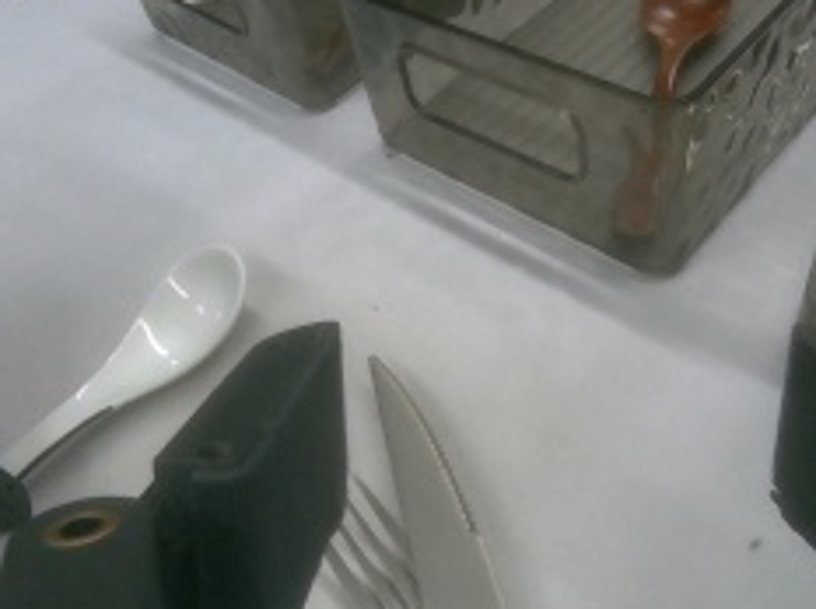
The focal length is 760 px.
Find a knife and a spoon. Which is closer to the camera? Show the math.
Knife: at (460, 596), depth ≈ 19.9 cm
Spoon: at (190, 309), depth ≈ 28.0 cm
Compare the depths: 19.9 < 28.0
Closer: knife
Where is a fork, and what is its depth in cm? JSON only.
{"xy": [376, 600], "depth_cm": 21.4}
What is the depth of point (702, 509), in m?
0.219
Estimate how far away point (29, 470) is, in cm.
25.0
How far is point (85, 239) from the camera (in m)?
0.328
